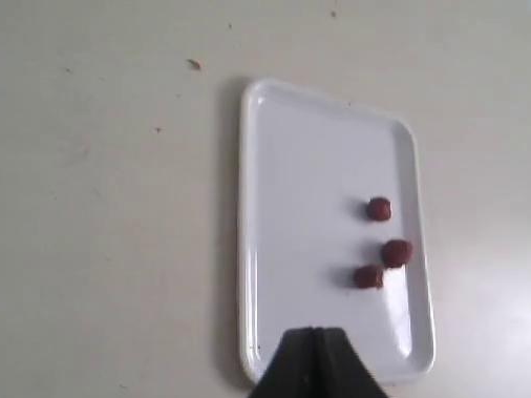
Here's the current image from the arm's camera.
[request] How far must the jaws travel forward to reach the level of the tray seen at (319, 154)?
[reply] 35.7 centimetres
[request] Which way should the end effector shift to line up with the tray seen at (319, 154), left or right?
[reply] right
